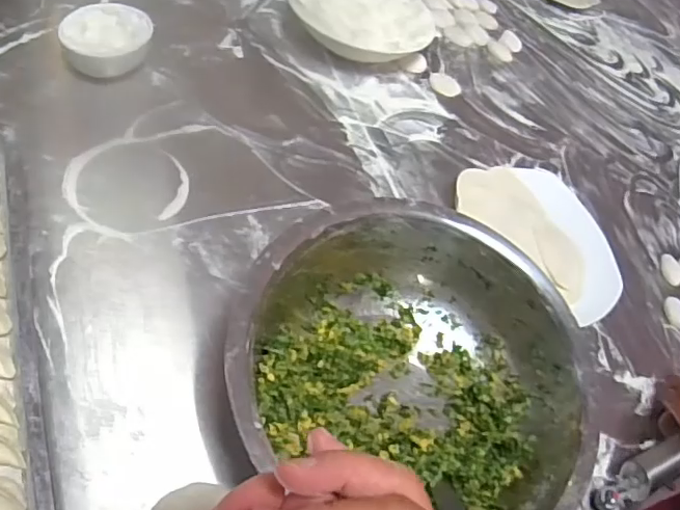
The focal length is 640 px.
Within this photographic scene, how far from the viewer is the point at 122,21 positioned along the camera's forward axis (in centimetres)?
64.1

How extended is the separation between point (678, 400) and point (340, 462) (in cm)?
46.9

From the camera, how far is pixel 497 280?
0.527m

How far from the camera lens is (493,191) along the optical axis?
64.0 cm

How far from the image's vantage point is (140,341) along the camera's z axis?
477 millimetres

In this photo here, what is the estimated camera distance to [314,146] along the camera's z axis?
0.644 meters

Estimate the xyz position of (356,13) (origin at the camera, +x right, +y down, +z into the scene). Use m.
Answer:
(0.032, -0.280, 0.710)

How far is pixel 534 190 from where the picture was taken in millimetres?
665

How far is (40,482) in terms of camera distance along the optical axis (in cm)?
35.0

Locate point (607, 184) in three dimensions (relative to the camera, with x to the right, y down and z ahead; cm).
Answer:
(34.2, -9.8, 75.6)

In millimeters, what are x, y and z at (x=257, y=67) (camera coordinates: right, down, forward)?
(-84, -214, 700)

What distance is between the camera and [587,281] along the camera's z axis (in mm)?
621

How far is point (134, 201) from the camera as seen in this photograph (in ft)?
1.806
